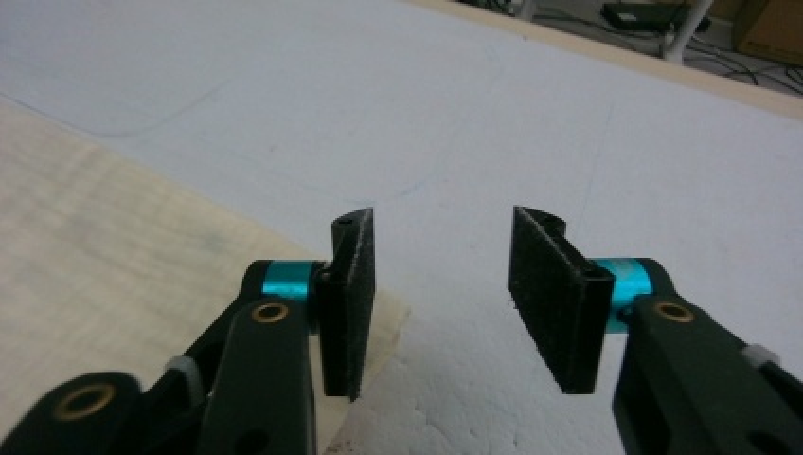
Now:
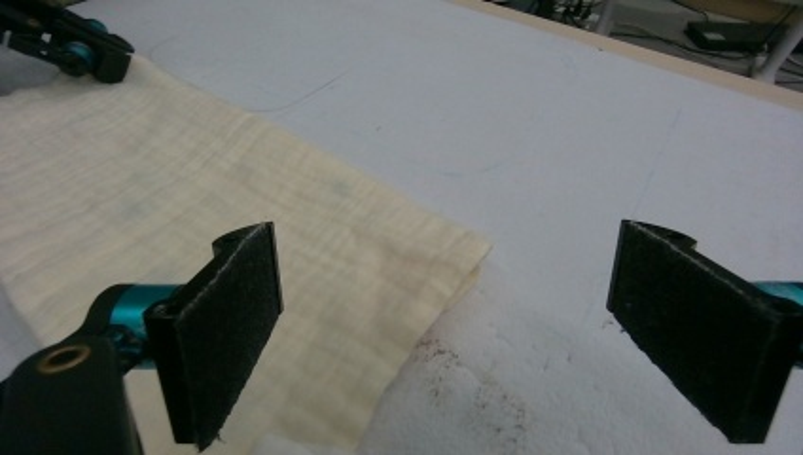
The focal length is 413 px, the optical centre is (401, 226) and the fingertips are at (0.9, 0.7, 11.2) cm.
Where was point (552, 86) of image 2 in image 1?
[475, 82]
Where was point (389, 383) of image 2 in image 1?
out of view
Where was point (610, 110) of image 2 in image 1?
[541, 108]
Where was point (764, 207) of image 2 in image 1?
[708, 211]
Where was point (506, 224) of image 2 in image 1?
[432, 264]
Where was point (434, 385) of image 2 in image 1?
out of view
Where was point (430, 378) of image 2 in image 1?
out of view
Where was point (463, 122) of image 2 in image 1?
[375, 133]
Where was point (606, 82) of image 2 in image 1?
[535, 75]
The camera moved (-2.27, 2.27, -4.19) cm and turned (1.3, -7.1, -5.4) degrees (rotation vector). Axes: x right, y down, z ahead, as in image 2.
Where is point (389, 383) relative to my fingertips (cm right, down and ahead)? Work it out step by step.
In image 1: out of view, so can't triangulate
Depth ≈ 15.0 cm
Right of the camera = (x - centre x) * depth / focal length = (389 - 401) * 15.0 / 413 = -0.4 cm
Down from the camera = (y - centre y) * depth / focal length = (383 - 226) * 15.0 / 413 = 5.7 cm
From the fingertips = (right, down, depth) - fingertips = (-0.4, 5.7, 15.0) - (0.9, 0.7, 11.2) = (-1.3, 5.0, 3.8) cm
Between the fingers? no
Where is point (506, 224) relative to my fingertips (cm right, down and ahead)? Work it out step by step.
In image 1: (432, 264)
Lens distortion: small
Corrected for the turn = (432, 264) rotated by (-1.3, 7.1, 5.4) degrees = (480, 279)
Parallax in y = 279 - 224 = 55 px
Pixels from centre = 279 - 226 = 53 px
Depth = (focal length * move down - pixels from centre * move ahead) / parallax = (413 * 2.27 - 53 * (-4.19)) / 55 = (937.51 - (-222.07)) / 55 = 1159.58 / 55 = 21.1 cm
Right of the camera = (x - centre x) * depth / focal length = (506 - 401) * 21.1 / 413 = 5.4 cm
Down from the camera = (y - centre y) * depth / focal length = (224 - 226) * 21.1 / 413 = -0.1 cm
From the fingertips = (right, down, depth) - fingertips = (5.4, -0.1, 21.1) - (0.9, 0.7, 11.2) = (4.5, -0.8, 9.9) cm
Between the fingers? no
